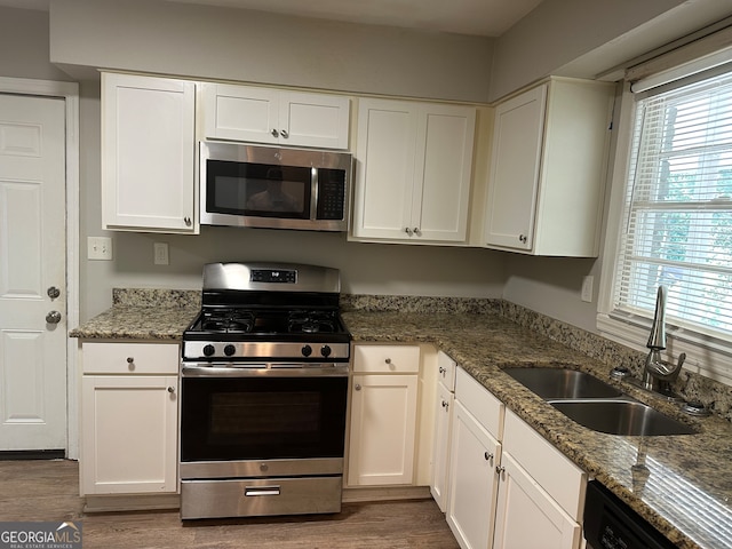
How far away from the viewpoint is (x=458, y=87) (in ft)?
8.11

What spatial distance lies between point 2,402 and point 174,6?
2301mm

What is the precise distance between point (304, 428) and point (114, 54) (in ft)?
6.44

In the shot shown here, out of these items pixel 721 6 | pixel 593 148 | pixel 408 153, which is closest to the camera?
pixel 721 6

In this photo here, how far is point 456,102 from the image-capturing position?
2492 millimetres

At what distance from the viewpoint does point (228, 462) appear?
2.16 m

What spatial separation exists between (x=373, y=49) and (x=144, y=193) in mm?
1343

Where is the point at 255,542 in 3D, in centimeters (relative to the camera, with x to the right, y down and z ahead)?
(-49, 120, 209)

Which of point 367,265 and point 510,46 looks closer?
point 510,46

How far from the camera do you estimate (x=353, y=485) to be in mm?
2350

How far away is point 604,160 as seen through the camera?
206cm

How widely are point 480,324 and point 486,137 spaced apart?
1028 mm

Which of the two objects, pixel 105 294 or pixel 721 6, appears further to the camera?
pixel 105 294

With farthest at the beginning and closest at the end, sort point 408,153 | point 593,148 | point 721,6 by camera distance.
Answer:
point 408,153, point 593,148, point 721,6

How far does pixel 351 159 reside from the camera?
2373mm

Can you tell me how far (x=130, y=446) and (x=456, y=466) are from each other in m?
1.49

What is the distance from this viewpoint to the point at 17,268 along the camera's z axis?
256 centimetres

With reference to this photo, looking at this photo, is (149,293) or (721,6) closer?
(721,6)

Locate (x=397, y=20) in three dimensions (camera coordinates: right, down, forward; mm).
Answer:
(155, -1253, 2311)

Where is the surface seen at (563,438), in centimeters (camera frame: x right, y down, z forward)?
(53, 44, 125)

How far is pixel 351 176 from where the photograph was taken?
239 cm

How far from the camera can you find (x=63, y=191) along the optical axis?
8.31ft

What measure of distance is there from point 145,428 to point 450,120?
2.13m
